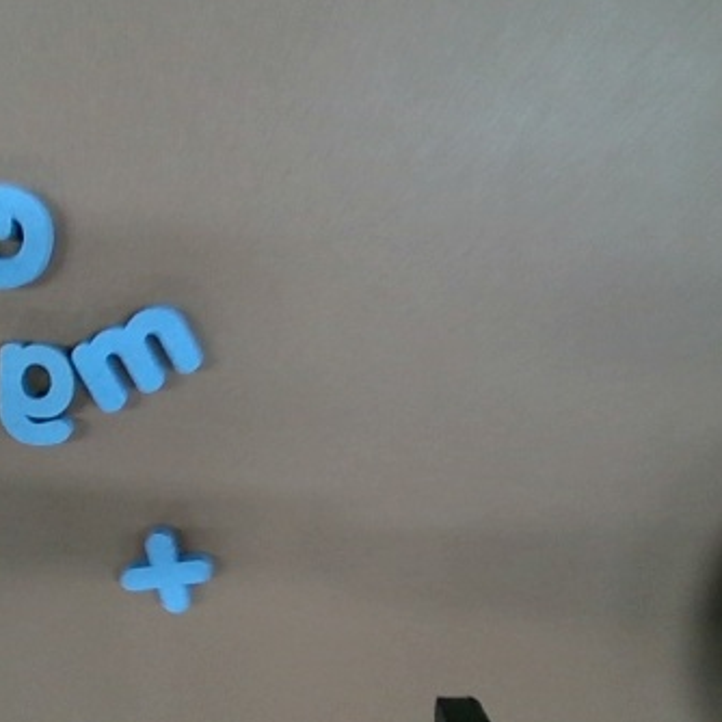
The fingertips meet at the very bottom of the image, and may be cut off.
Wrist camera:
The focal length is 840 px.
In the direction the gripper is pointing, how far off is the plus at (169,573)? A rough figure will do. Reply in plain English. Ignoring sideways offset, the plus at (169,573) is ahead of the fingertips along the approach axis by 12 centimeters.
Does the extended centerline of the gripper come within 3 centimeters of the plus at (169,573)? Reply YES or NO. YES
